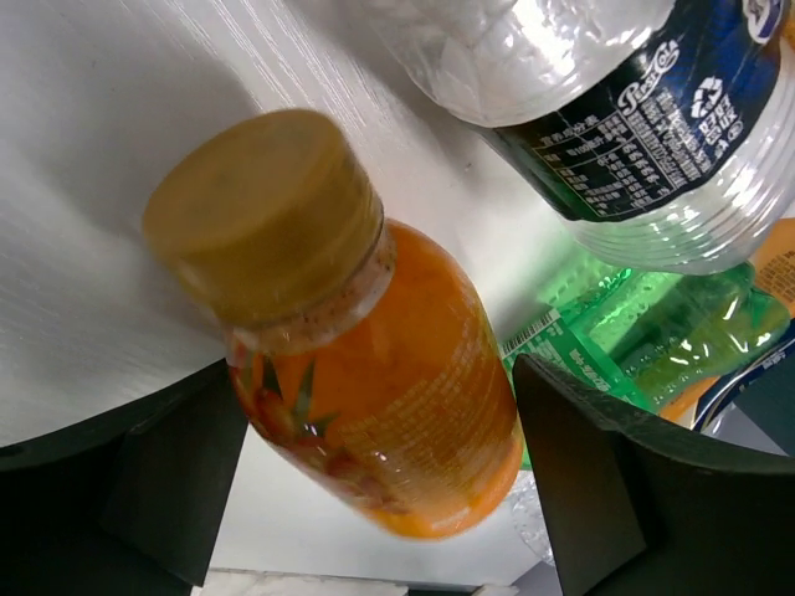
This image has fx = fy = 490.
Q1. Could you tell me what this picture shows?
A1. A gripper's two dark jaws are on either side of an orange bottle with a yellowish-brown cap, with a clear bottle with a dark label and a green bottle lying nearby.

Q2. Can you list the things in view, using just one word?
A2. Bottles

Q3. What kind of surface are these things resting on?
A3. A smooth white surface

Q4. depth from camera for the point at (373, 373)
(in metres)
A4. Estimated at 0.094 metres.

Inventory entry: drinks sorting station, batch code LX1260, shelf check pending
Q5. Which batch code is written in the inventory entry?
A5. LX1260

